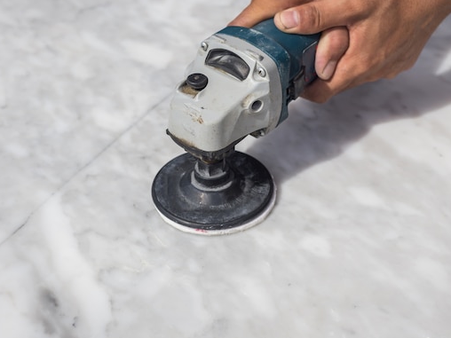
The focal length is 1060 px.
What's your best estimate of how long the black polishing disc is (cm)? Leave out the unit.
10.0
